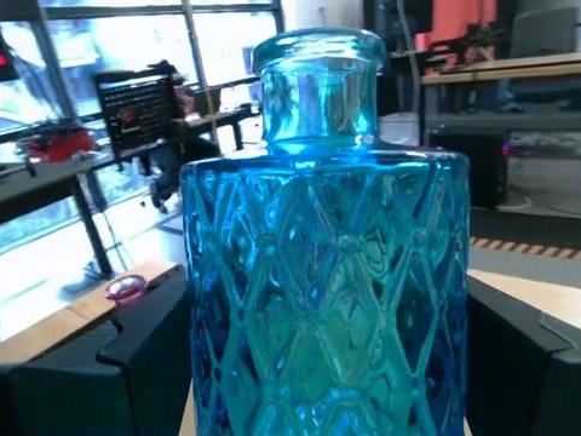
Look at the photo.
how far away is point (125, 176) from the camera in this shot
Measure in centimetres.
333.7 centimetres

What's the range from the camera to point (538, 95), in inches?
117.7 inches

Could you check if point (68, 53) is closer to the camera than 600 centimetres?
Yes

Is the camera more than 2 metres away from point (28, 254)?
Yes

